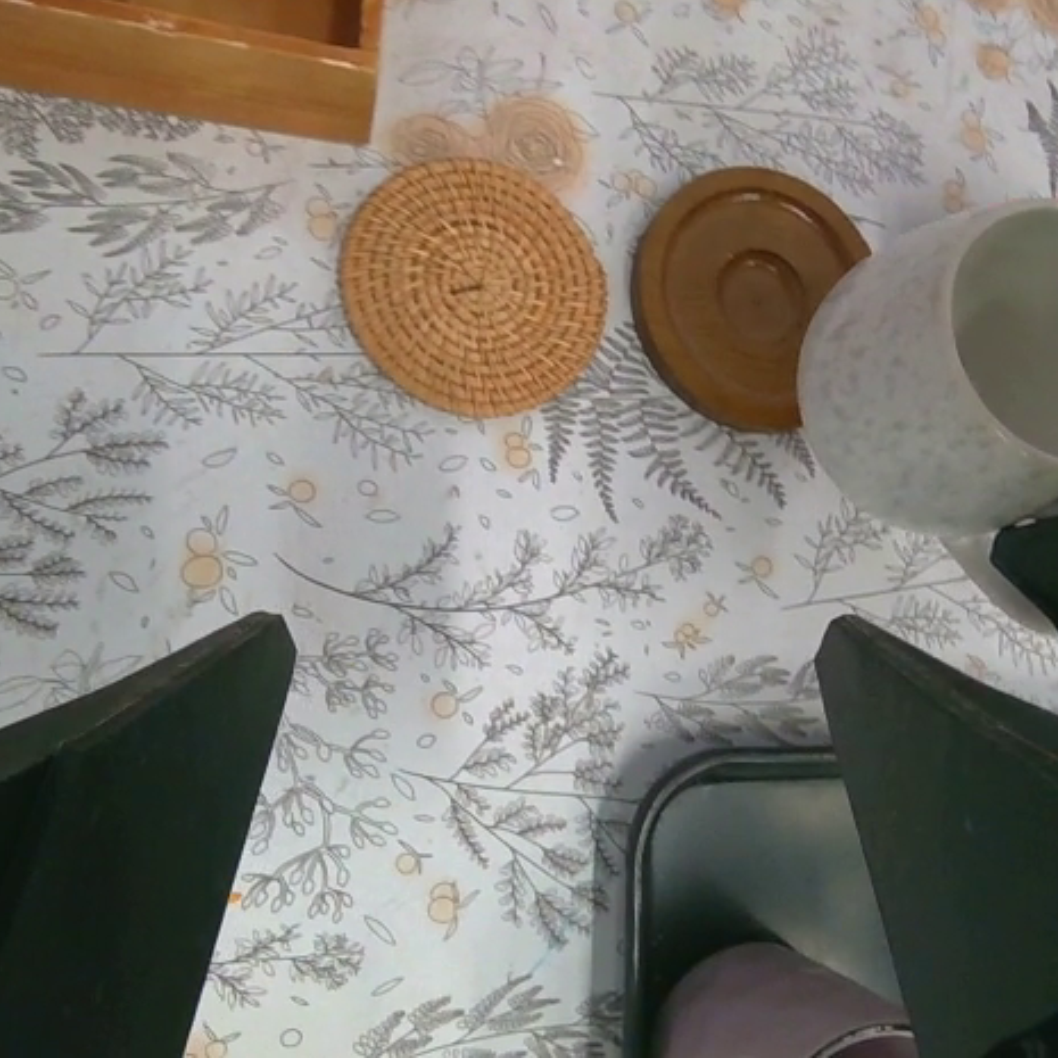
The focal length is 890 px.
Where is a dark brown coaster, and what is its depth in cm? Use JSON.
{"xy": [749, 296], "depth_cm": 35.7}
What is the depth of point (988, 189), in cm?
40.5
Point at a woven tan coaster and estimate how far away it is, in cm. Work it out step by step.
Position in the image: (472, 285)
Edge pixels: (373, 190), (568, 385)
Span in the image = sqrt((568 - 373)^2 + (385 - 190)^2) = 276 px
Actual span: about 10.0 cm
Distance = focal length * actual span / span in the image = 890 * 10.0 / 276 = 32.2 cm
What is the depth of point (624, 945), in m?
0.306
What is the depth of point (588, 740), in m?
0.323
